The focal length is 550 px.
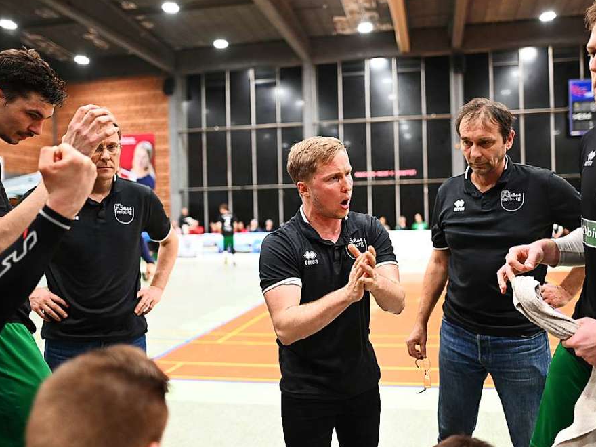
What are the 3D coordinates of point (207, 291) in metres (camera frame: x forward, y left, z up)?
(11.94, 1.98, -1.49)

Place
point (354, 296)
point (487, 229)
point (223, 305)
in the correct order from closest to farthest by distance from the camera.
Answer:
point (354, 296)
point (487, 229)
point (223, 305)

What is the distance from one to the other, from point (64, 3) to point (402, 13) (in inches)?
410

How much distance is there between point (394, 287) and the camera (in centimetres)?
247

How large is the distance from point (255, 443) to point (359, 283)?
242 cm

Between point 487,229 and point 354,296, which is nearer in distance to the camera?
point 354,296

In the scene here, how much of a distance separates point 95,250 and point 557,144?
22.0m

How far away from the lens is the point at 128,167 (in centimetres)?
2463

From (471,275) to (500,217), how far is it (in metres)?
0.35

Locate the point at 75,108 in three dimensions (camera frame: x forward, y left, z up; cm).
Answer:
(2509, 1033, 533)

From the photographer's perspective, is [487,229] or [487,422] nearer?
[487,229]

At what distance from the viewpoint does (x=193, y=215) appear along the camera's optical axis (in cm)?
2473

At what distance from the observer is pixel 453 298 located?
313 centimetres

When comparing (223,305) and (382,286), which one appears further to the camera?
(223,305)

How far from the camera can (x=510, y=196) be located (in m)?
3.00

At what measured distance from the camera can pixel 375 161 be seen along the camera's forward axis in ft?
76.3

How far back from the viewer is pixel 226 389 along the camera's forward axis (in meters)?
5.29

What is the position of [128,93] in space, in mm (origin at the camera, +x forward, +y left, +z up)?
(25003, 7824, 6010)

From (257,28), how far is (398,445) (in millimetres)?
20081

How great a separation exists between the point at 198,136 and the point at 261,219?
4.77 meters

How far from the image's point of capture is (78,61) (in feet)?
76.7

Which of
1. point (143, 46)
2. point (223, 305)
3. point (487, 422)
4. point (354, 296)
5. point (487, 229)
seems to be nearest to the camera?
point (354, 296)

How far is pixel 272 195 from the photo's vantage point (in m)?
24.2
